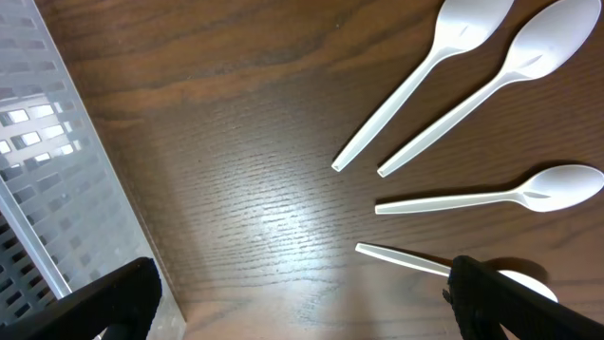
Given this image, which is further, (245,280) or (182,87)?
(245,280)

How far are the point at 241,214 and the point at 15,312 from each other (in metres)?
0.200

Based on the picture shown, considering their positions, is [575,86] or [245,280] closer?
[575,86]

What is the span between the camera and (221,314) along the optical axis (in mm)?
296

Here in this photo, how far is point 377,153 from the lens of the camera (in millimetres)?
229

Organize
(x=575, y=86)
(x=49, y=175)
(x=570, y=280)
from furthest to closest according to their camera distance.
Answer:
(x=570, y=280) → (x=575, y=86) → (x=49, y=175)

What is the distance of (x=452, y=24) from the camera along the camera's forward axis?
0.192 m

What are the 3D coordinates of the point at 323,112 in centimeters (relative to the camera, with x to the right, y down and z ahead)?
(1.5, -4.1, 22.0)

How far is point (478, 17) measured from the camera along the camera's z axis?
189mm

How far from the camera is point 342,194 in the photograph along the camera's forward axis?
0.242 metres

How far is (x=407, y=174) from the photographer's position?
233 millimetres

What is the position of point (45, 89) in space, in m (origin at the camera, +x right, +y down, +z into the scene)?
(-0.165, -0.051, 0.193)

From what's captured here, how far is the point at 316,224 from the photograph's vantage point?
0.253m

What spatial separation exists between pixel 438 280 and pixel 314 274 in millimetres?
107

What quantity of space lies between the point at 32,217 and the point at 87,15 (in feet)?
0.445

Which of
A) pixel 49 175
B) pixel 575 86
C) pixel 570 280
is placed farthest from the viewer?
pixel 570 280

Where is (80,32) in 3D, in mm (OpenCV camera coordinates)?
(-152, -94, 207)

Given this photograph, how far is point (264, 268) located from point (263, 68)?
168 mm

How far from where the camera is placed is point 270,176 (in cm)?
24.0

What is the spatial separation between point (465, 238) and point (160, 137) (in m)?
0.255

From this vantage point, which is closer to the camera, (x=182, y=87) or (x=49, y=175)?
(x=49, y=175)

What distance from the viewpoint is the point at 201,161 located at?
0.782ft

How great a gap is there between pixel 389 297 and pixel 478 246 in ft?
0.286
